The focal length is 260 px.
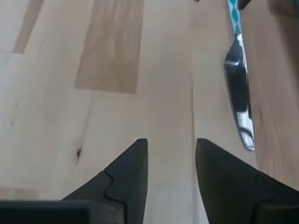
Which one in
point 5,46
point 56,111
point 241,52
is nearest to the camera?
point 56,111

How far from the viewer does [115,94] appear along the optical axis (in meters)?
0.188

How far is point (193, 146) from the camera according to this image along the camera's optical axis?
0.177 m

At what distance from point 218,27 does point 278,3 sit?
3.40 inches

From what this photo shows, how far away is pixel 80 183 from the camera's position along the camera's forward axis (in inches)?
6.08

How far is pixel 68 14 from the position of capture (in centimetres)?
22.1

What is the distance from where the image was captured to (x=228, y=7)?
0.837ft

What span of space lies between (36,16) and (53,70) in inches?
2.39

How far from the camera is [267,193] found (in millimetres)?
63

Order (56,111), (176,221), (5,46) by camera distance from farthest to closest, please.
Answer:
(5,46) → (56,111) → (176,221)

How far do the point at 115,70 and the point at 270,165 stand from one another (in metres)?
0.130

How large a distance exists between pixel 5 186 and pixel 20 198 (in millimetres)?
12

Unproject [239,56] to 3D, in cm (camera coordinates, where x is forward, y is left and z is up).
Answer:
(22.3, -7.8, 4.9)

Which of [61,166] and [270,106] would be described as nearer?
[61,166]

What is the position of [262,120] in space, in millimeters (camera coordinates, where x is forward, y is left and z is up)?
(194, -85, -6)

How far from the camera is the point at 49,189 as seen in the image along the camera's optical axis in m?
0.150

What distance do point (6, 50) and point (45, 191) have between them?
4.48 inches

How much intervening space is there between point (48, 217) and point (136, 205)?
0.126 feet

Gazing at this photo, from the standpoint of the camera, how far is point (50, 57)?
0.645 feet

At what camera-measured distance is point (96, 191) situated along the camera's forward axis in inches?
2.47

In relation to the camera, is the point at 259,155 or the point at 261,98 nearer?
the point at 259,155

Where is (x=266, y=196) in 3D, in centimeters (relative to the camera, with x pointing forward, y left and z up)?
(6.1, -2.7, -2.0)

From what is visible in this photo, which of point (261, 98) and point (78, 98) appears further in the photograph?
point (261, 98)
